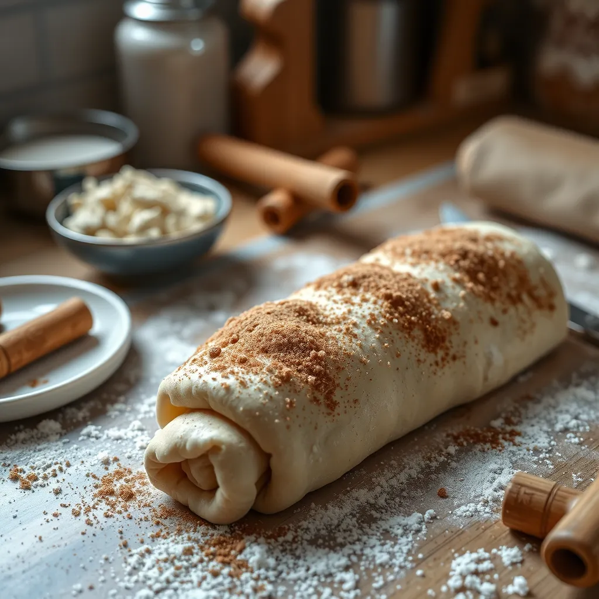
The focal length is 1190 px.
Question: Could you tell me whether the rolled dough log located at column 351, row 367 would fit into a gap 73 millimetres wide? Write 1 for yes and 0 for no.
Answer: 0

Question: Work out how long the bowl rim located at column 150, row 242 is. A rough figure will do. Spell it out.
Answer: one hundred twenty-nine millimetres

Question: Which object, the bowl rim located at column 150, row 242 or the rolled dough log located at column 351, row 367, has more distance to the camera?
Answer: the bowl rim

